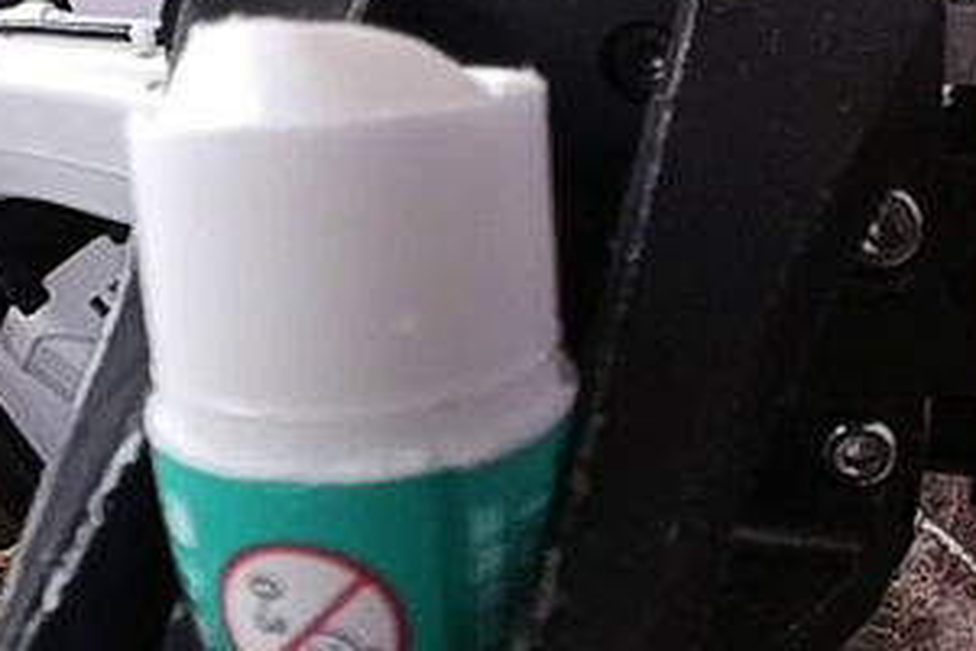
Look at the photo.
Input: What would you say the width of the white cap at pixel (342, 215) is? Answer in a sentence.
Output: It measures about 0.8 in.
Input: Estimate, in the real 3D scene, the distance from the white cap at pixel (342, 215) to the glue stick at pixel (358, 416). Answer in a sentence.
Output: It's about 0.4 in.
Input: What's the depth of the white cap at pixel (342, 215) in this frame? Tell me briefly.
Output: 1.9 in, roughly.
